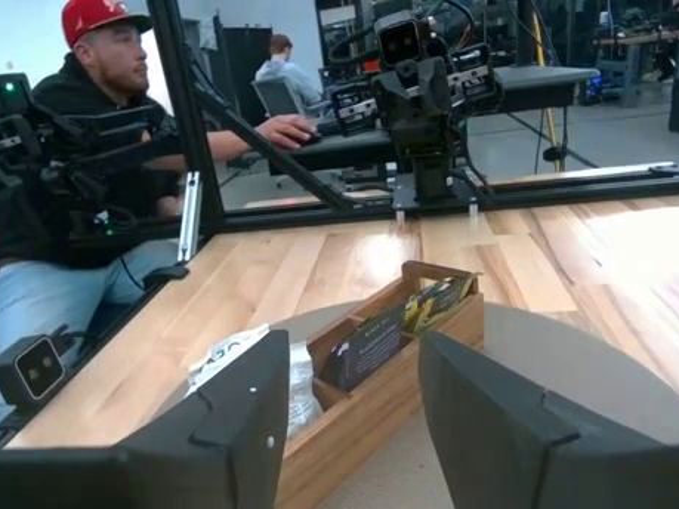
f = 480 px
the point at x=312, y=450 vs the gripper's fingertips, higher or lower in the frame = lower
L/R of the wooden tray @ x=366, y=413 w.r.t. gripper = right
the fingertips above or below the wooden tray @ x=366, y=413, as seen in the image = above
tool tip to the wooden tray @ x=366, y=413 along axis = 15cm
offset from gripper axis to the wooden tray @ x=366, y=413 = right by 2cm, then down by 13cm
